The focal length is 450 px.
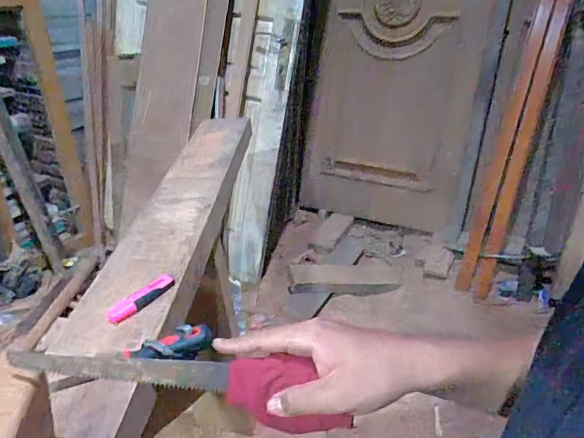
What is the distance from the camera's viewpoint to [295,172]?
6.460 ft

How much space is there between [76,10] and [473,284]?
189.6 centimetres

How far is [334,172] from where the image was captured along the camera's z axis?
216.2 cm

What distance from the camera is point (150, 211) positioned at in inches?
34.91

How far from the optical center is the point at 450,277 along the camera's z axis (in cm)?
178.4

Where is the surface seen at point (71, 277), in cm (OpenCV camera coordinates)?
(-98.5, 26.0, 200.8)

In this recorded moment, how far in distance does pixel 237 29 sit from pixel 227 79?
0.196 m

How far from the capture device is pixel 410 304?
174.1 cm

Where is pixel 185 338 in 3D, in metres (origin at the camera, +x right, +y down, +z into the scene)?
(-0.131, 0.147, 0.554)

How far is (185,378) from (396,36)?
1.445m

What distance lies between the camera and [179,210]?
2.867ft

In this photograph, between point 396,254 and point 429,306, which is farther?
point 396,254

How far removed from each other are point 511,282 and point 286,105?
1065mm

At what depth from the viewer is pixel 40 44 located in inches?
72.28

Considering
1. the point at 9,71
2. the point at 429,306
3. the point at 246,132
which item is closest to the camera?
the point at 246,132

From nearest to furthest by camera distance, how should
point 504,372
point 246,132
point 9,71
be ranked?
point 504,372, point 246,132, point 9,71

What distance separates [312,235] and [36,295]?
1.264 meters

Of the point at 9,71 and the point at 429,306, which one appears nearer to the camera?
the point at 429,306

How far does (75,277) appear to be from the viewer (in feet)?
6.567

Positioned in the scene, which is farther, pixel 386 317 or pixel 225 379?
pixel 386 317

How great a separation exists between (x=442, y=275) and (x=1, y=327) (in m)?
1.608

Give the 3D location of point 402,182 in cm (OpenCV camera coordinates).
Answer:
(49.8, -16.3, 202.4)

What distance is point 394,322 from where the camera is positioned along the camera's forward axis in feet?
5.822
